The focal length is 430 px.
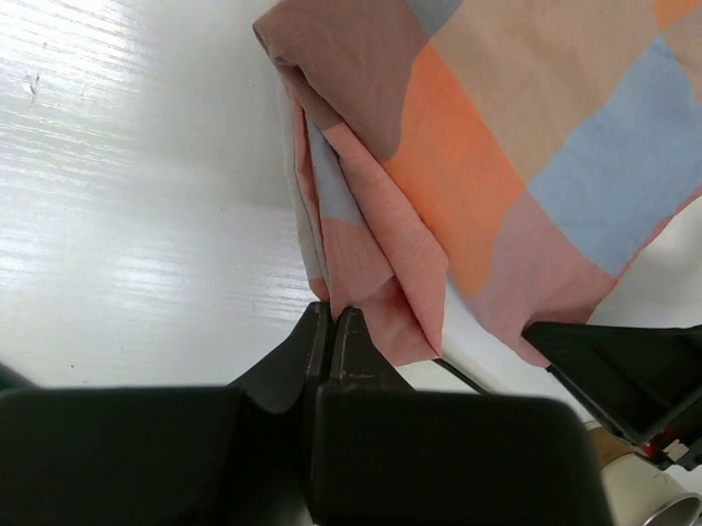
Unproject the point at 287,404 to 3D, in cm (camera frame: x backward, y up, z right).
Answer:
(-6.5, -2.1, -1.0)

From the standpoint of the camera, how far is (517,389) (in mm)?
323

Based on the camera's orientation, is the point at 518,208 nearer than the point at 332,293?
No

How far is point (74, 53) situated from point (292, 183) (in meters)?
0.087

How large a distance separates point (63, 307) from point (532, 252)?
0.241 metres

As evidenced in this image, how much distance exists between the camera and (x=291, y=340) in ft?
0.360

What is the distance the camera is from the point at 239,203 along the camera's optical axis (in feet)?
0.616

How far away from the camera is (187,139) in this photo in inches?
6.67

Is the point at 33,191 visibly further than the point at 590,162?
No

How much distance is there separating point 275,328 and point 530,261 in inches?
5.97

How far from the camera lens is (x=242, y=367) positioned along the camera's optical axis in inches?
9.00

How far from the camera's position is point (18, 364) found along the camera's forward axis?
18.7 cm

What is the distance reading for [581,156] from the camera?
0.760ft

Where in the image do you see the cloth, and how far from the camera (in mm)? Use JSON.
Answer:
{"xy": [494, 143], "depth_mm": 205}

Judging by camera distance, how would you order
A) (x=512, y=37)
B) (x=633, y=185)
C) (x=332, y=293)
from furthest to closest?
(x=633, y=185), (x=512, y=37), (x=332, y=293)

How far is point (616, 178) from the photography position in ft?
0.815

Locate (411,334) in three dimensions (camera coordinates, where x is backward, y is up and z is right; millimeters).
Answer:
(-173, -27, 24)
